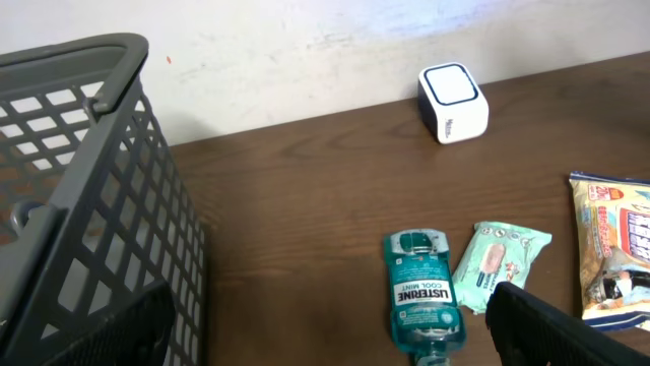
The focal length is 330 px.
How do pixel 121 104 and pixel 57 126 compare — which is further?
pixel 57 126

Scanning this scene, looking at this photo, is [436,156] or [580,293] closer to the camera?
[580,293]

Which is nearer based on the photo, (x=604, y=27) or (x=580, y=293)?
(x=580, y=293)

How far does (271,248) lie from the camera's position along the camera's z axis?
45.5 centimetres

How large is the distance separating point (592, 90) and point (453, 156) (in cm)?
32.3

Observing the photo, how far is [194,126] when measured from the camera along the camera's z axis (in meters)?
0.66

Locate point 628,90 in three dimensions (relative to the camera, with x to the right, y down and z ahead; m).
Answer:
(0.545, -0.168, 0.592)

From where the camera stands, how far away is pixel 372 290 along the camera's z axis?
392mm

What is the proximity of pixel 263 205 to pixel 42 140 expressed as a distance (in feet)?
0.92

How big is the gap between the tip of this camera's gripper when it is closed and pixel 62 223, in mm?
142

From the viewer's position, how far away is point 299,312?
15.15 inches

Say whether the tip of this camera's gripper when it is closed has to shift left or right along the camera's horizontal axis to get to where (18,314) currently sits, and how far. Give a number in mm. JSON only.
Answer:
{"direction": "left", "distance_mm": 125}

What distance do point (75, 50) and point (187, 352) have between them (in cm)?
30.3

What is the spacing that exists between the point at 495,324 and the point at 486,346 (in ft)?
0.96

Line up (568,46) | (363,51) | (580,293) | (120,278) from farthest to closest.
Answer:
(568,46) > (363,51) > (580,293) > (120,278)

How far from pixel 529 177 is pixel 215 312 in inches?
18.48

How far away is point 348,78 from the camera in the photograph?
24.87 inches

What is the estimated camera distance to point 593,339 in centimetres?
6.2

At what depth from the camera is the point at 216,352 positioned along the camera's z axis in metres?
0.36

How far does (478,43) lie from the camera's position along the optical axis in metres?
0.62

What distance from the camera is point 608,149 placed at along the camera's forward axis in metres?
0.49

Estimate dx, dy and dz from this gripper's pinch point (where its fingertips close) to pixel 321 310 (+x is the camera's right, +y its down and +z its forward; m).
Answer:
(-0.006, 0.113, 0.287)

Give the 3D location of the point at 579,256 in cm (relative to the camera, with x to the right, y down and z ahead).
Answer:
(28.3, 8.2, 36.7)

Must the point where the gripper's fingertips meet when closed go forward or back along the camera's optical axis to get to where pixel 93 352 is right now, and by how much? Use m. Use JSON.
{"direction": "back", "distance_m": 0.025}

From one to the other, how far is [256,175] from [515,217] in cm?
40.0

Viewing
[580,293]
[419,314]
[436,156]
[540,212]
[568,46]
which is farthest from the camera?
[568,46]

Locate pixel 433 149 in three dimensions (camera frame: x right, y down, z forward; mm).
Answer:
(176, -56, 551)
